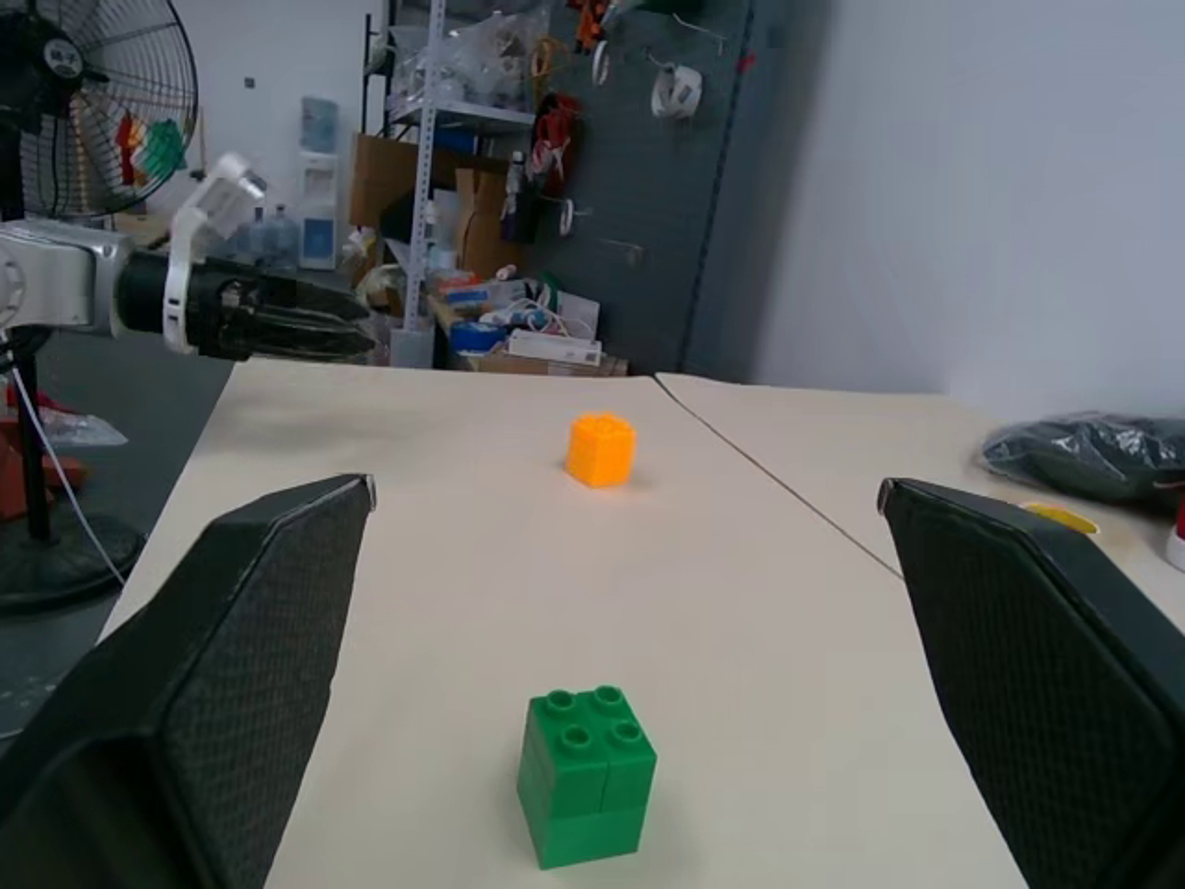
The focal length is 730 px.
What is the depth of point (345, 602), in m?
0.092
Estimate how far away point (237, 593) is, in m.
0.064
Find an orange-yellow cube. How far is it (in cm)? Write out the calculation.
Pixel: (598, 449)
Edges: (600, 415), (600, 486)
Size in pixels = 486 - 415 = 71 px
Real size ≈ 4.6 cm
Depth = focal length * real size / size in pixels = 730 * 4.6 / 71 = 47.3 cm
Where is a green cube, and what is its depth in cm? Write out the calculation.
Pixel: (586, 767)
Edges: (572, 695), (602, 856)
Size in pixels = sqrt((602 - 572)^2 + (856 - 695)^2) = 164 px
Real size ≈ 4.8 cm
Depth = focal length * real size / size in pixels = 730 * 4.8 / 164 = 21.4 cm
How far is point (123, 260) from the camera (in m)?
0.411
